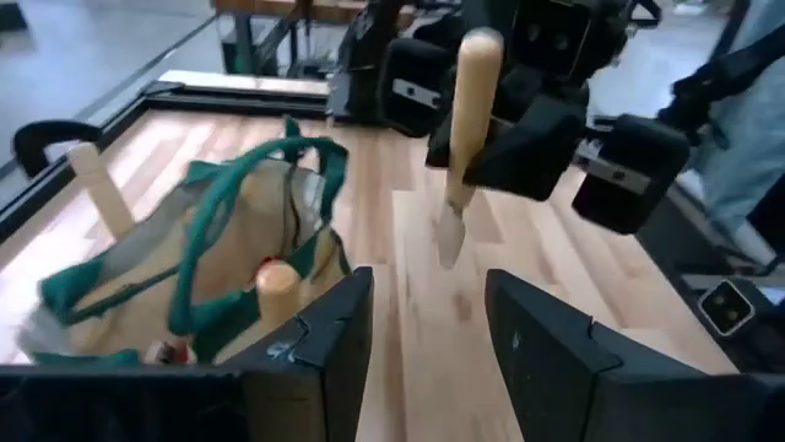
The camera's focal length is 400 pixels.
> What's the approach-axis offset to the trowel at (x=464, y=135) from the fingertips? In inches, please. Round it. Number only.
4
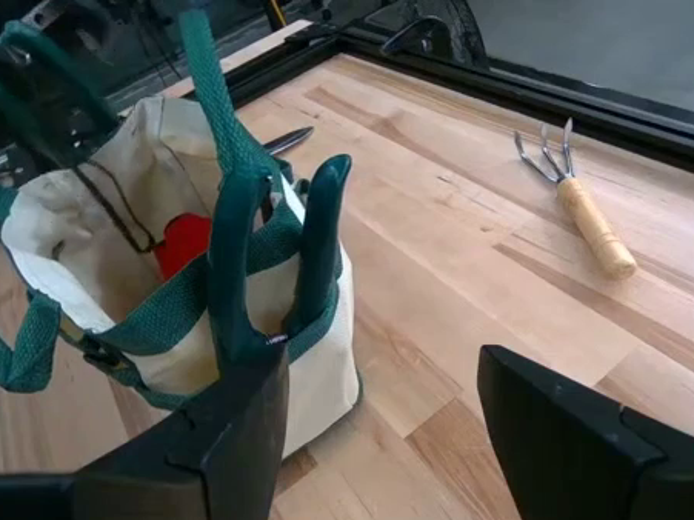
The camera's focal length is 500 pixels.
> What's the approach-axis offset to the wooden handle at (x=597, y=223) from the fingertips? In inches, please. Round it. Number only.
8
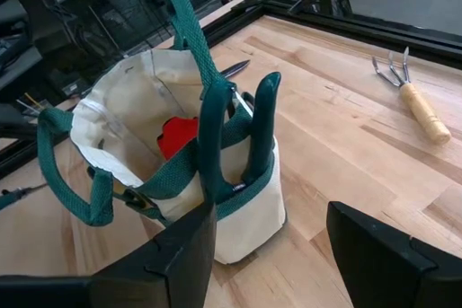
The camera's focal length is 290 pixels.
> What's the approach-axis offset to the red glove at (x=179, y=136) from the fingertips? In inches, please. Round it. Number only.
8
